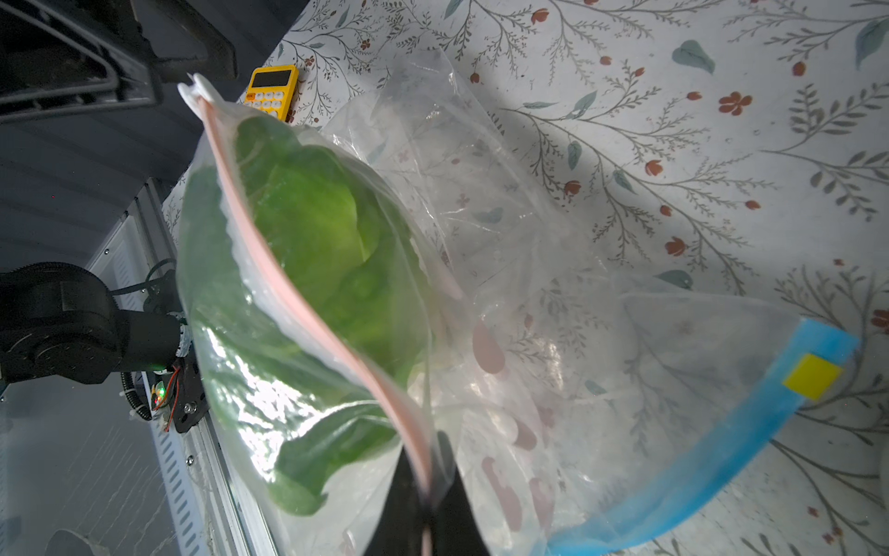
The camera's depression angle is 65 degrees.
